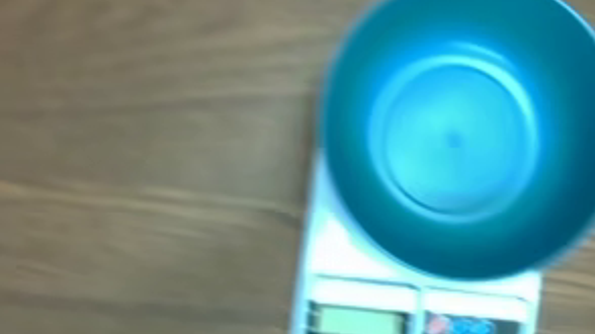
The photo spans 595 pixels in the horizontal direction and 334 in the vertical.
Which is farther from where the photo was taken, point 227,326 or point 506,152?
point 227,326

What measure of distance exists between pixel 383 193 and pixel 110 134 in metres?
0.184

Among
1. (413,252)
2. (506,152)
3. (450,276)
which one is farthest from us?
(506,152)

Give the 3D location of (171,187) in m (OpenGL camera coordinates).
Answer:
(-0.080, -0.014, -0.447)

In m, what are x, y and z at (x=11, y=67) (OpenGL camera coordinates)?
(-0.180, 0.063, -0.458)

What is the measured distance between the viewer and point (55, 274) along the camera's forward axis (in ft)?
1.456

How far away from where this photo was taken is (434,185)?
40.2 centimetres

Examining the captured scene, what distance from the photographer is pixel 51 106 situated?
17.91 inches

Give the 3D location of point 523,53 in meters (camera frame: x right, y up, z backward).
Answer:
(0.137, 0.069, -0.386)

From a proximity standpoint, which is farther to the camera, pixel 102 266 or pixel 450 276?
pixel 102 266

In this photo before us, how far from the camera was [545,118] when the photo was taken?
15.42 inches

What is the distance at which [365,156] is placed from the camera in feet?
1.279

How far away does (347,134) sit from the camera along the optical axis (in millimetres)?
380

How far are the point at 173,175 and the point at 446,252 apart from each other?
186 millimetres

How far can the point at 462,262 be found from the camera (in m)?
0.361

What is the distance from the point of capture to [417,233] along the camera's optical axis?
38.3 centimetres

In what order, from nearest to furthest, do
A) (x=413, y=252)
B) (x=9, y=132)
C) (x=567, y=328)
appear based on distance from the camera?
(x=413, y=252), (x=567, y=328), (x=9, y=132)

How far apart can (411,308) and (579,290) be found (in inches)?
4.82

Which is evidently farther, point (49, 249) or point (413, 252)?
point (49, 249)

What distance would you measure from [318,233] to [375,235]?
3.08 inches

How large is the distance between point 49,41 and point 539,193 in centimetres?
32.8

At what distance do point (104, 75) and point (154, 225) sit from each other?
103mm

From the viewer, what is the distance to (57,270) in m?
0.444
